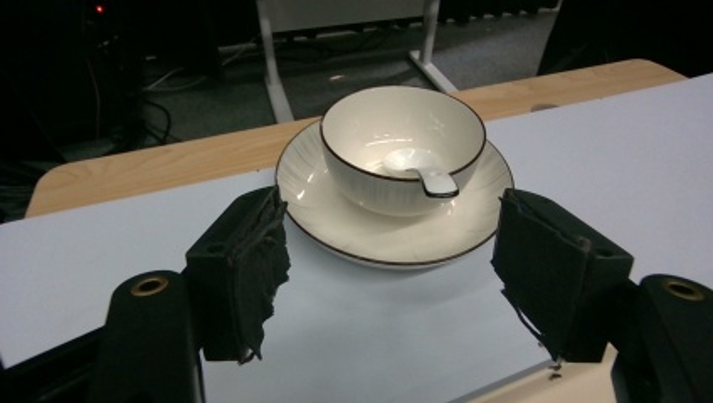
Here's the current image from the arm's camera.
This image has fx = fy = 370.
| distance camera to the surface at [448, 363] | 21.1 centimeters. |
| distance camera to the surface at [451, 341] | 22.0 centimeters. |
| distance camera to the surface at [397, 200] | 23.0 centimeters. |
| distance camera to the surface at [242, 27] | 177.7 centimeters. |
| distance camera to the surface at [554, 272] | 7.8 centimeters. |
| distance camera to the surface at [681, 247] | 27.2 centimeters. |
